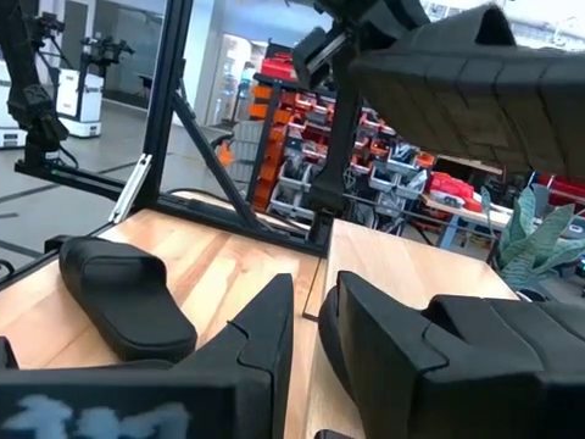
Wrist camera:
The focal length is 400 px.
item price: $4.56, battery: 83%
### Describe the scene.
A gripper reaches over a light wooden work surface with a dark slide-type sandal on it, and a black frame stands behind. In the background there are racks of red, orange and grey bins, a leafy plant on the right, and white robot-like machines on the left. The room looks like a bright workshop or lab.

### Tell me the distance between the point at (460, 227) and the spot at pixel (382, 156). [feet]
About 2.6 feet

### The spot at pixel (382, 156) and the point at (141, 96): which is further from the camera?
The point at (141, 96)

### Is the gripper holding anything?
Nothing can be clearly seen held between the gripper's jaws, though a dark object sits right behind the right one.

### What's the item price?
The item price is $4.56.

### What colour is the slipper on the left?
The slipper on the left is black.

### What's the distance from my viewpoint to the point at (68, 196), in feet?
About 9.8 feet

